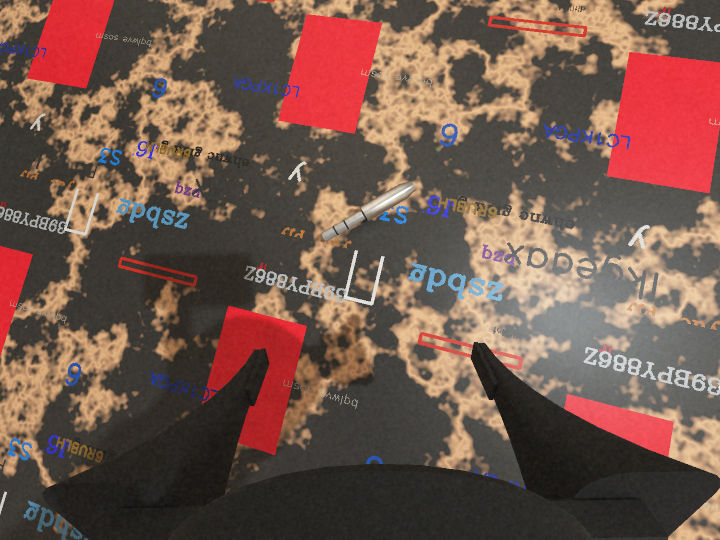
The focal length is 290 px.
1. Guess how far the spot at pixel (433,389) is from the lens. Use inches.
Approximately 7 inches.
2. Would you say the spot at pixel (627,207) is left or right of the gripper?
For the spot at pixel (627,207), it's right.
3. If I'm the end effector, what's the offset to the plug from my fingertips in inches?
Head 0 inches right, 1 inch up and 4 inches forward.
